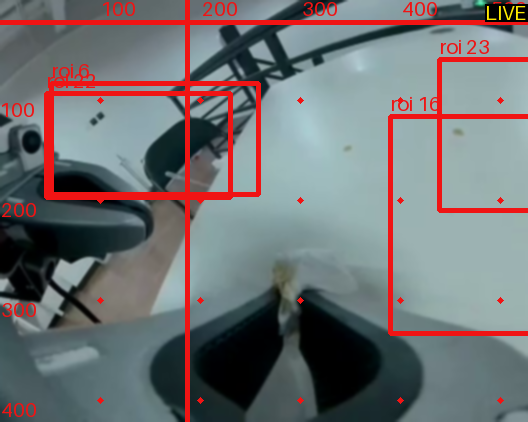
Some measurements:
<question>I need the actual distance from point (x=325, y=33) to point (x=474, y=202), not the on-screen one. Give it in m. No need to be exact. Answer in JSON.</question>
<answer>{"estimate_m": 5.4}</answer>
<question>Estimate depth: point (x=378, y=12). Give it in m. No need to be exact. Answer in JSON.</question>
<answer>{"estimate_m": 2.9}</answer>
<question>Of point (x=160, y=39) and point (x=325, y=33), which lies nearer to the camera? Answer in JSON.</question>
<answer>{"estimate": "point (x=160, y=39)"}</answer>
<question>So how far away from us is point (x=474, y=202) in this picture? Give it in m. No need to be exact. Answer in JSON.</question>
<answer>{"estimate_m": 0.1}</answer>
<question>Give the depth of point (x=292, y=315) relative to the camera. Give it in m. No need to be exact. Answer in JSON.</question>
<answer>{"estimate_m": 0.1}</answer>
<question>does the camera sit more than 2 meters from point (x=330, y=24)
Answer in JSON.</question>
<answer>{"estimate": true}</answer>
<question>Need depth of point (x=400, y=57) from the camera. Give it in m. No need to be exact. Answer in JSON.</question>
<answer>{"estimate_m": 0.3}</answer>
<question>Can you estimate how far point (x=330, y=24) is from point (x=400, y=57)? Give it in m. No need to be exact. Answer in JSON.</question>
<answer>{"estimate_m": 5.0}</answer>
